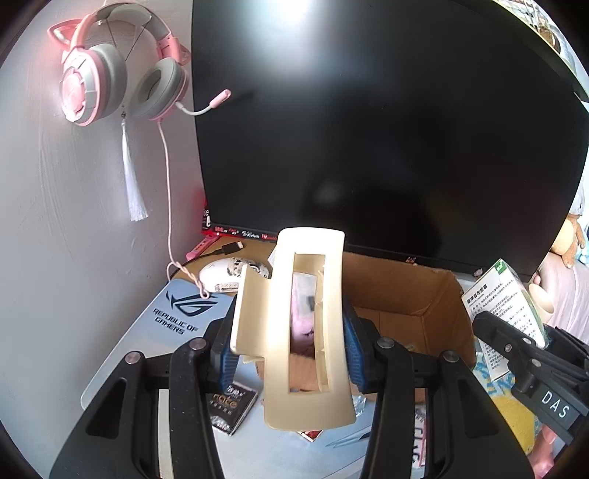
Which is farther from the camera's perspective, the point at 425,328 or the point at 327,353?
the point at 425,328

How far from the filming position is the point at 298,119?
0.218 metres

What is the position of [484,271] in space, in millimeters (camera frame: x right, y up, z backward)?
(318, -50, -271)

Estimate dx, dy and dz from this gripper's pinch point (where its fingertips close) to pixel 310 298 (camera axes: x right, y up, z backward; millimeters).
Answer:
(19, -19, -79)

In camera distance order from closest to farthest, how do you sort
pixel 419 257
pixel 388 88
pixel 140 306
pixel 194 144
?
pixel 388 88
pixel 419 257
pixel 140 306
pixel 194 144

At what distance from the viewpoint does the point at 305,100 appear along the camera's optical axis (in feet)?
0.666

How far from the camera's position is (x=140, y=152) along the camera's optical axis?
278 millimetres

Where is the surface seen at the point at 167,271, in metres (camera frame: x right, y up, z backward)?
(-0.222, -0.054, -0.361)

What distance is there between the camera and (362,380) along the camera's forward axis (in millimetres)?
67

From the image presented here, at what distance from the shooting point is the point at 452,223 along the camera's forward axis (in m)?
0.245

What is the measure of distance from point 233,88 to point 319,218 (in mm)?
193

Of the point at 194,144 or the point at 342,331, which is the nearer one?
the point at 342,331

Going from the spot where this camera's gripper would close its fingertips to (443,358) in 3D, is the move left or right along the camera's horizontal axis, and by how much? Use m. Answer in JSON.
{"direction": "right", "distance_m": 0.057}

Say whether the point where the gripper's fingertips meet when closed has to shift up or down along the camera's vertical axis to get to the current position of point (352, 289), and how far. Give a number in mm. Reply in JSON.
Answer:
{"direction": "down", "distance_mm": 35}

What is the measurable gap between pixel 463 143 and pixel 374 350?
9.62 inches

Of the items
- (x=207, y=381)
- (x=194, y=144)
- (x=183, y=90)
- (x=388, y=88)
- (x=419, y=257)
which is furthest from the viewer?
(x=194, y=144)

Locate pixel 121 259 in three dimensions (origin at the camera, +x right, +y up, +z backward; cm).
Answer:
(-27.1, -3.0, -28.8)

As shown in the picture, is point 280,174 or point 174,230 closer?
point 280,174

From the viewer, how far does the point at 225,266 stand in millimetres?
353

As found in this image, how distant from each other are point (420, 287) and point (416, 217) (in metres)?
0.102

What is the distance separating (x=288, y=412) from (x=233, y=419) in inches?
6.62

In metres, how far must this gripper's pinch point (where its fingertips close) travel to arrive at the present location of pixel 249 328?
0.046

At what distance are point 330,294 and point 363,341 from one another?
0.096 feet

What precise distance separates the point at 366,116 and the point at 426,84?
0.078 meters

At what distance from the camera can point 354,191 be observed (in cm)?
25.6

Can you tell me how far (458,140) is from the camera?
0.182 metres

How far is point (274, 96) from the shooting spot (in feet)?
0.678
